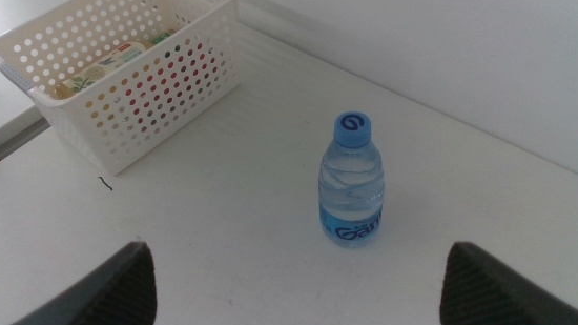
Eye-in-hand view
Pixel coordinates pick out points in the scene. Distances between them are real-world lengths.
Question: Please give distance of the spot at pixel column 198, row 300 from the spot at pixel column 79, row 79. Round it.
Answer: 0.37 metres

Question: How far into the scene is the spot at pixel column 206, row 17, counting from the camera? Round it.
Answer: 0.56 metres

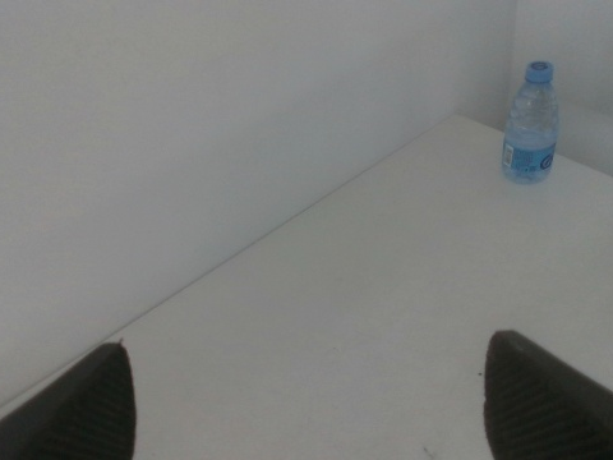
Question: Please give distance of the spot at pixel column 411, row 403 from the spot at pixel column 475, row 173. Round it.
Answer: 0.38 metres

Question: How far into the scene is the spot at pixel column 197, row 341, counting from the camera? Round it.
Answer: 0.69 metres

